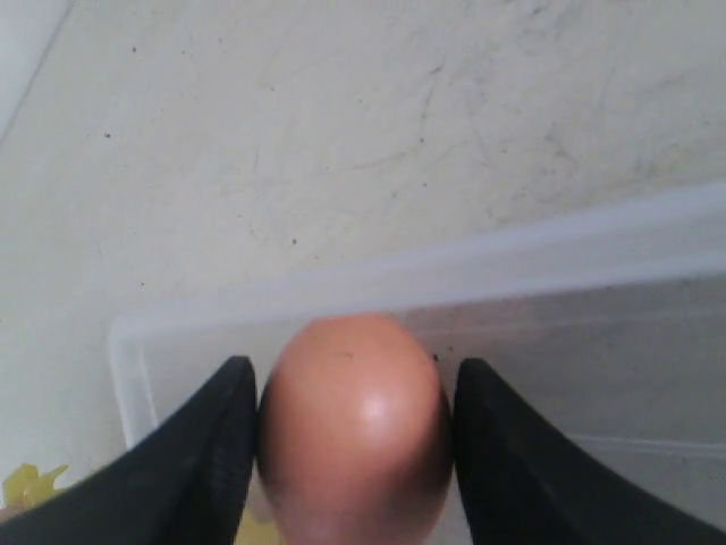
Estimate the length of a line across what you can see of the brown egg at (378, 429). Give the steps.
Real size ≈ 3.7 cm
Edge pixels: (260, 429), (449, 429)
Size in the image = 449 - 260 = 189 px
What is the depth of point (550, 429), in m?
0.089
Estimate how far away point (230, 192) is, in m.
0.183
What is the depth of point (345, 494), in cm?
9.9
